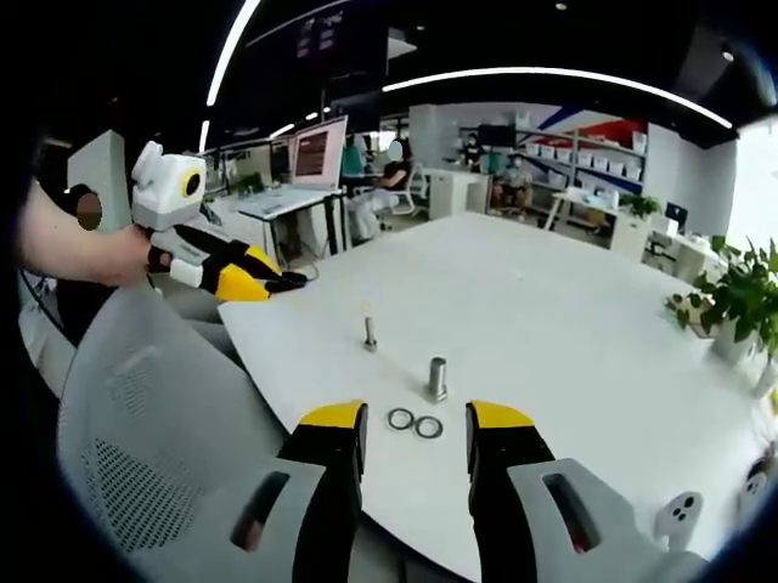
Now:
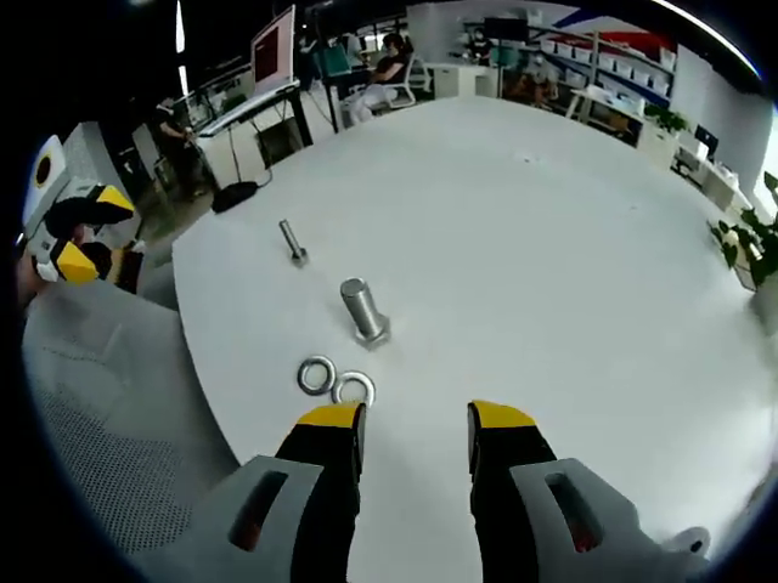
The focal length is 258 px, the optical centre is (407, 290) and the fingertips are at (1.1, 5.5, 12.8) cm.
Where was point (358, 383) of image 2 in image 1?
[430, 423]
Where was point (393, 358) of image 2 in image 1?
[450, 409]
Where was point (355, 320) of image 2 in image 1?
[430, 384]
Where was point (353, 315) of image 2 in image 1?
[431, 381]
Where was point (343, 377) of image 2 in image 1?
[420, 419]
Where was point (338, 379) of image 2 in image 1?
[417, 421]
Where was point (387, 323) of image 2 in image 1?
[445, 388]
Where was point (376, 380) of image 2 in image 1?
[442, 421]
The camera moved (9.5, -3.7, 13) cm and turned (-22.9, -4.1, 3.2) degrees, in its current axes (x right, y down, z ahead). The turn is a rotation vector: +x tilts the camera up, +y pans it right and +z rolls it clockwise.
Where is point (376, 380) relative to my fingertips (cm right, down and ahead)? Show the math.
Same point in image 1: (442, 421)
Lens distortion: too large to triangulate
Depth by eye ≈ 19.2 cm
Right of the camera ≈ -2.5 cm
Down from the camera ≈ 7.1 cm
From the fingertips = (right, down, depth) − fingertips = (-2.5, 7.1, 19.2) − (1.1, 5.5, 12.8) = (-3.6, 1.6, 6.4) cm
Would closing now pinch that exact spot? no
